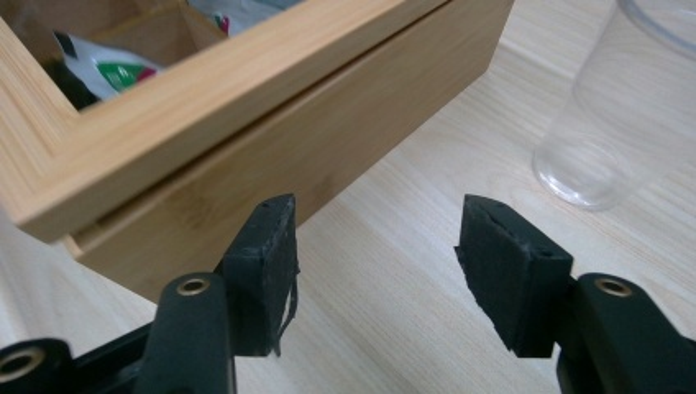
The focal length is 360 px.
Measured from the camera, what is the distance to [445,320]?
15.5 cm

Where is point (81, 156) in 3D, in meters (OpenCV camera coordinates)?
(-0.065, -0.010, 0.086)

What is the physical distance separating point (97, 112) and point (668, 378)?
0.13 metres

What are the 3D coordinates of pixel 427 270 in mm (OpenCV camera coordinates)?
(38, 34, 167)

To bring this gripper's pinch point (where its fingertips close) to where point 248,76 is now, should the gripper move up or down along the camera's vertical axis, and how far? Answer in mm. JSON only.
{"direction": "up", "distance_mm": 43}

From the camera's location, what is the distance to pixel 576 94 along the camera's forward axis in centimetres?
14.9

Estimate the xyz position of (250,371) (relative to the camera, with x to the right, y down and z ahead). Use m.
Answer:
(-0.039, 0.071, 0.145)

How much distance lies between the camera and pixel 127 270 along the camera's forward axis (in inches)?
4.32

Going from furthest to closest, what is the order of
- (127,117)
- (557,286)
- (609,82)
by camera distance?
(609,82)
(127,117)
(557,286)

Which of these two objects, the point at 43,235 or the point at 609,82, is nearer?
the point at 43,235

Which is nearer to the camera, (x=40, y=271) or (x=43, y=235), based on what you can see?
(x=43, y=235)

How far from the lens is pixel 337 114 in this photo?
140 mm

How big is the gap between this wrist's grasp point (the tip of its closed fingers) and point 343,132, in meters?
0.06

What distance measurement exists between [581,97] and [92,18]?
24.1 cm

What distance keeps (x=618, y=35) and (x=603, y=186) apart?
0.07m

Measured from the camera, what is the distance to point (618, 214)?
180 mm

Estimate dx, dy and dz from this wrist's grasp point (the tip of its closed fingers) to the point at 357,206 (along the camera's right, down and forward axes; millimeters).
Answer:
(-4, -4, 72)

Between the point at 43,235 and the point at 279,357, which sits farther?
the point at 279,357

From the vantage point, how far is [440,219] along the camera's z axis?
0.18 metres

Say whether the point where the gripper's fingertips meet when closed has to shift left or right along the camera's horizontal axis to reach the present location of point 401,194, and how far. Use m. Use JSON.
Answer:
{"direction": "right", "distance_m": 0.020}

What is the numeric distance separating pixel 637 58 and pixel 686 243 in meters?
0.11

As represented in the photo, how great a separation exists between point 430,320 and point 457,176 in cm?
7.9

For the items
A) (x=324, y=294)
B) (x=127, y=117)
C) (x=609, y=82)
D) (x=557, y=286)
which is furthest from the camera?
(x=324, y=294)

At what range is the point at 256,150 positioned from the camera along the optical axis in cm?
11.9

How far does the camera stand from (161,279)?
0.12 meters

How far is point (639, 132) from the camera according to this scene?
0.13 metres

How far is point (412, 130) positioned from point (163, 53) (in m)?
0.13
